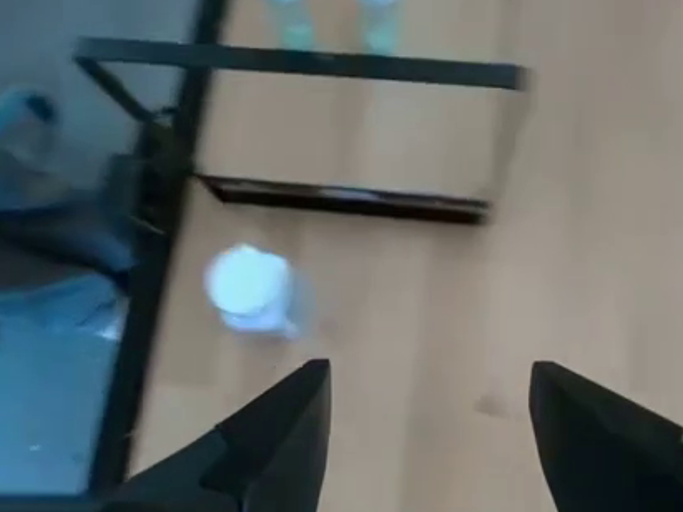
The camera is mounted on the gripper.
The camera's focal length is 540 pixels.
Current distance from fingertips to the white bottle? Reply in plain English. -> The white bottle is located 217 mm from the end effector's fingertips.
